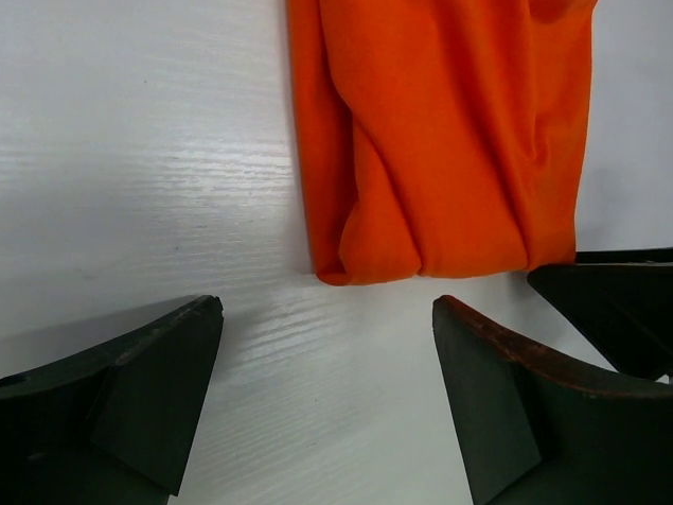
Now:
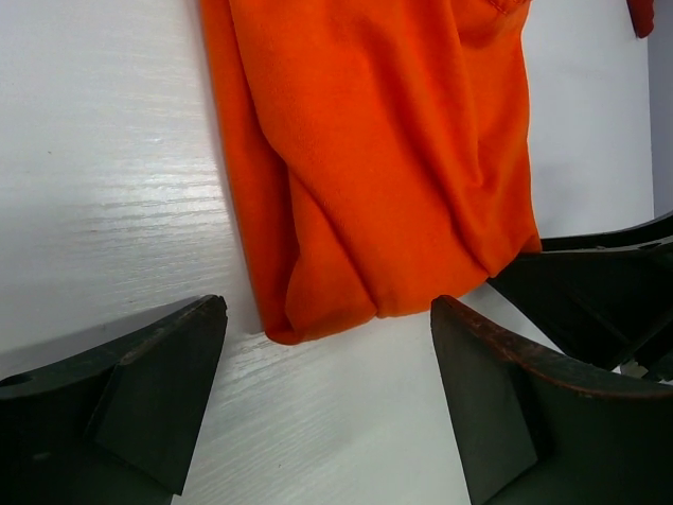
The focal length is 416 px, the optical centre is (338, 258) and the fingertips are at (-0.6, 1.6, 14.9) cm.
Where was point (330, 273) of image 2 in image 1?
[384, 222]
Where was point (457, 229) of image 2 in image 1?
[507, 198]
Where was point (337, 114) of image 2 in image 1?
[404, 71]
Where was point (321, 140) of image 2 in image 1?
[387, 94]
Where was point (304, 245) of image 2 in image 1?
[362, 191]
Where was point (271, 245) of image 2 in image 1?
[330, 191]
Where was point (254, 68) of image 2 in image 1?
[332, 19]
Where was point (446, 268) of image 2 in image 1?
[492, 237]
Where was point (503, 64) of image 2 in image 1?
[570, 41]
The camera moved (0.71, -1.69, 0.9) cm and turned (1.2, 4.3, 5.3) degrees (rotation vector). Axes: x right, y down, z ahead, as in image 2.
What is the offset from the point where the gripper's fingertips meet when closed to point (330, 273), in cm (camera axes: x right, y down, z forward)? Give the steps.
In image 1: (384, 222)
Lens distortion: small
Without the rotation = (384, 222) rotated by (-1.2, -4.3, -5.3) degrees = (350, 228)
Disparity in y = 228 - 273 = -45 px
Pixels from centre = 228 - 258 = -30 px
Depth = (focal length × move down - pixels from centre × move ahead) / disparity = (416 × (-1.69) - (-30) × 0.9) / (-45) = (-703.04 - (-27)) / (-45) = -676.04 / (-45) = 15.0 cm
Right of the camera = (x - centre x) × depth / focal length = (330 - 338) × 15.0 / 416 = -0.3 cm
Down from the camera = (y - centre y) × depth / focal length = (273 - 258) × 15.0 / 416 = 0.5 cm
Offset = (right, down, depth) - fingertips = (-0.3, 0.5, 15.0) - (-0.6, 1.6, 14.9) = (0.3, -1.1, 0.1) cm
Between the fingers? maybe
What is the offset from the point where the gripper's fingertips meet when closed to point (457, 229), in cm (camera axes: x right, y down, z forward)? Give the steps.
In image 1: (507, 198)
Lens distortion: small
Without the rotation = (507, 198) rotated by (-1.2, -4.3, -5.3) degrees = (466, 195)
Disparity in y = 195 - 229 = -34 px
Pixels from centre = 195 - 258 = -63 px
Depth = (focal length × move down - pixels from centre × move ahead) / disparity = (416 × (-1.69) - (-63) × 0.9) / (-34) = (-703.04 - (-56.7)) / (-34) = -646.34 / (-34) = 19.0 cm
Right of the camera = (x - centre x) × depth / focal length = (457 - 338) × 19.0 / 416 = 5.4 cm
Down from the camera = (y - centre y) × depth / focal length = (229 - 258) × 19.0 / 416 = -1.3 cm
Offset = (right, down, depth) - fingertips = (5.4, -1.3, 19.0) - (-0.6, 1.6, 14.9) = (6.0, -2.9, 4.1) cm
Between the fingers? no
